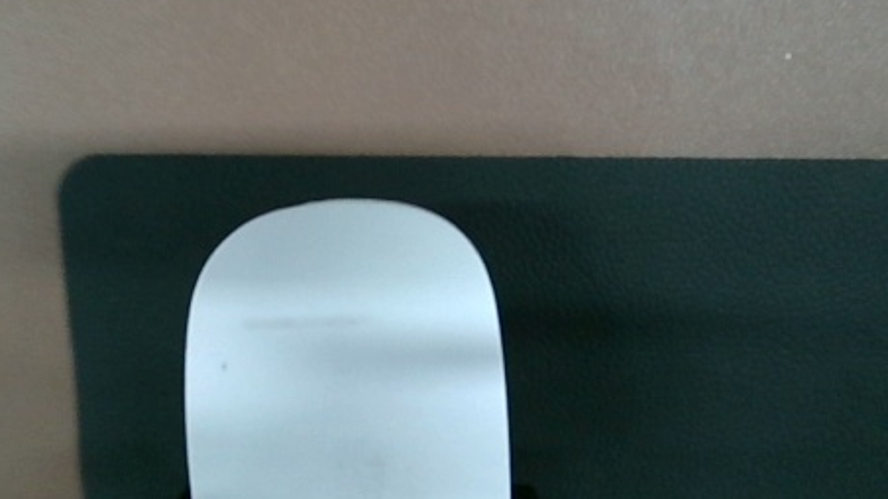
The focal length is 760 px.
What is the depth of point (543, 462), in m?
0.181
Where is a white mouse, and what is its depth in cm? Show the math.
Pixel: (344, 421)
Opposite edges: (188, 455), (510, 443)
Span in pixels = sqrt((510 - 188)^2 + (455 - 443)^2) = 322 px
Actual span ≈ 6.0 cm
Depth = focal length * actual span / span in pixels = 760 * 6.0 / 322 = 14.2 cm
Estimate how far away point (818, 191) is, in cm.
16.4
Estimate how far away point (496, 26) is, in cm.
16.4
